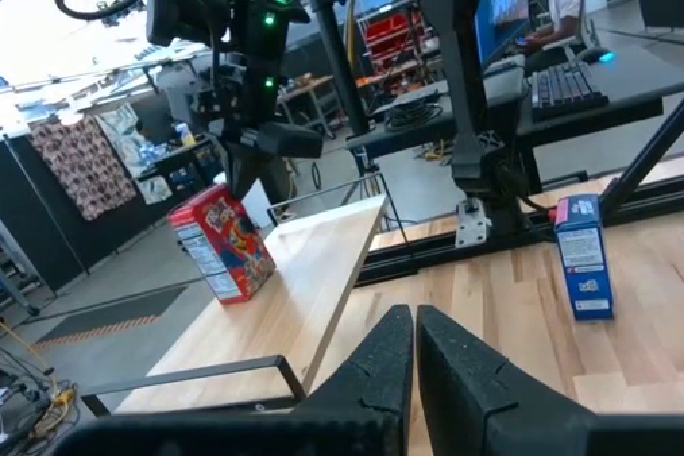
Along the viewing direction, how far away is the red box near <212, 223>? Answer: About 0.475 meters.
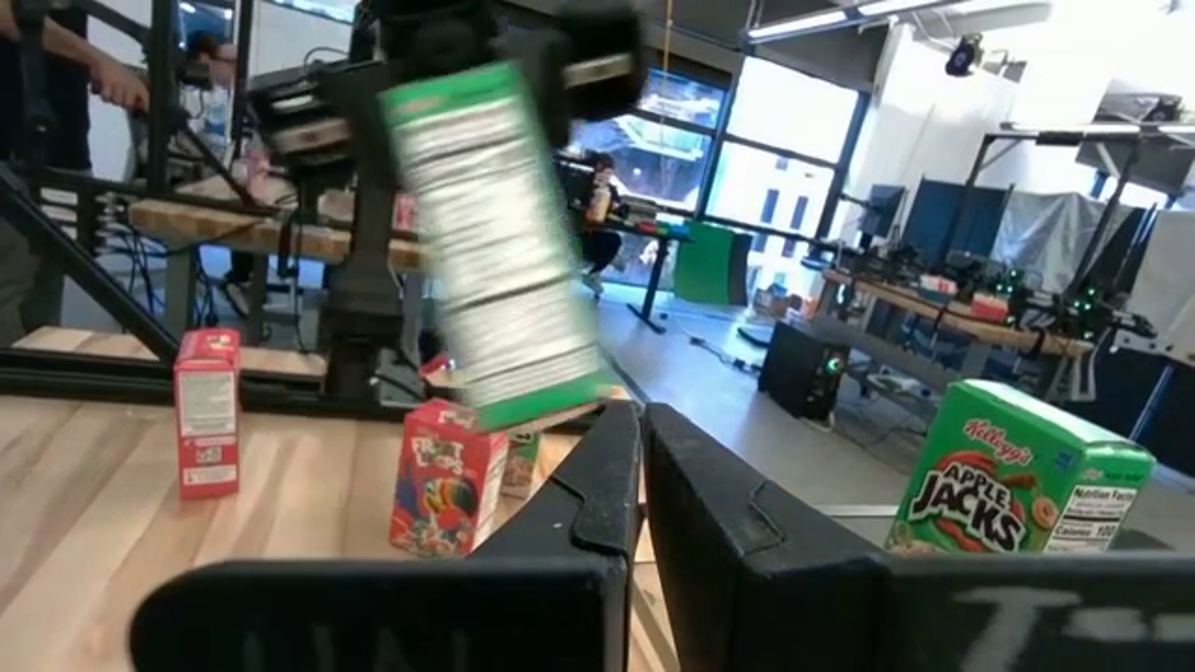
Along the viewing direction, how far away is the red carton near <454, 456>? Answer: About 0.463 meters.
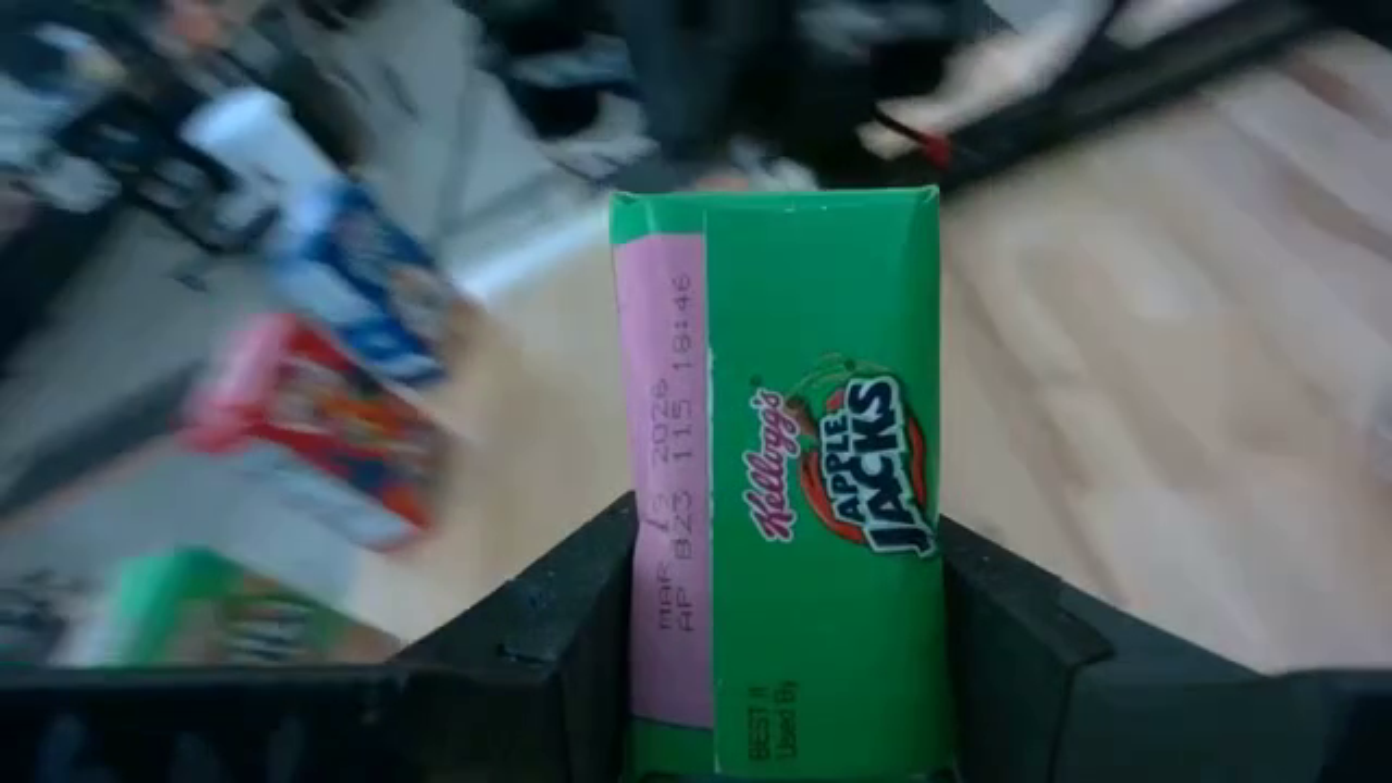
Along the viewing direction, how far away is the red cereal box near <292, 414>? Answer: About 0.332 meters.
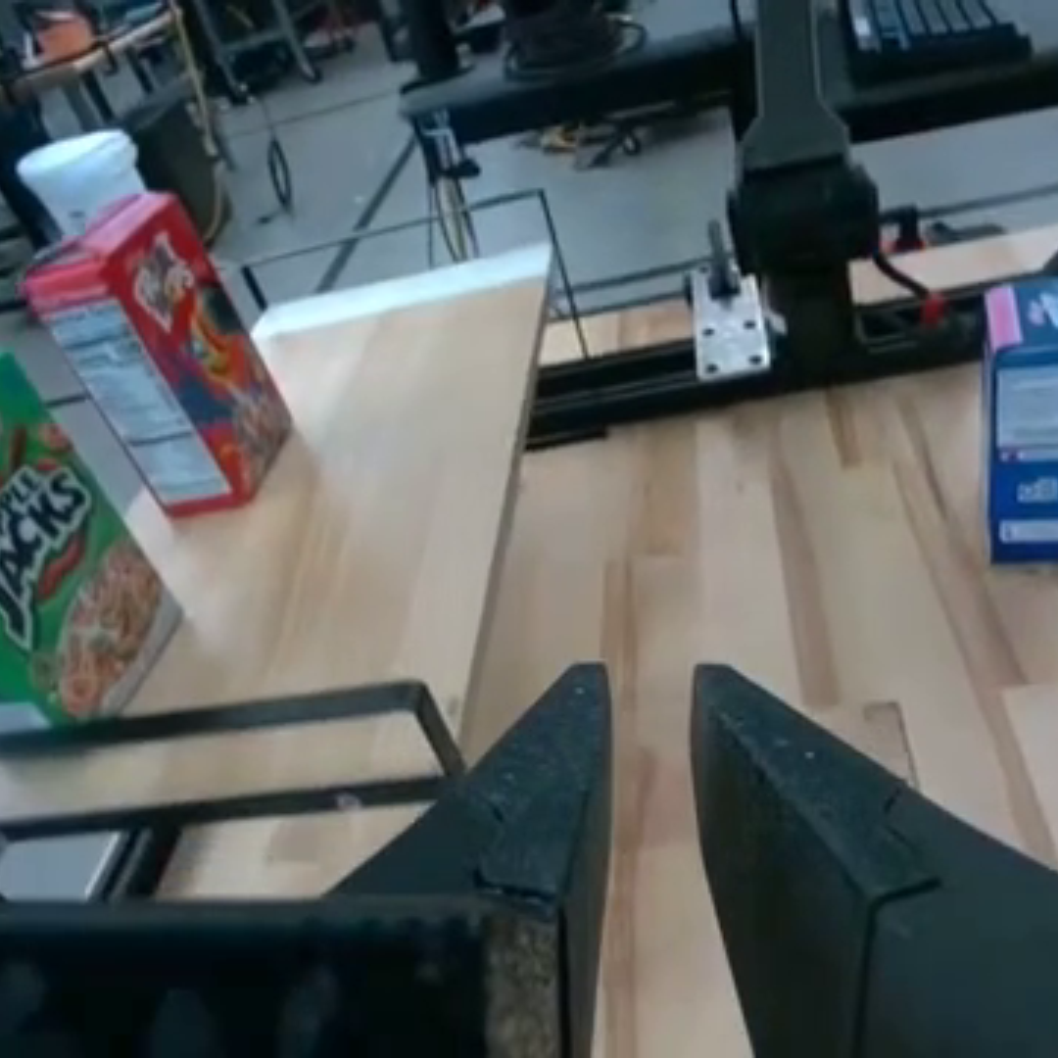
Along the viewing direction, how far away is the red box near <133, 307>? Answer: About 0.376 meters.
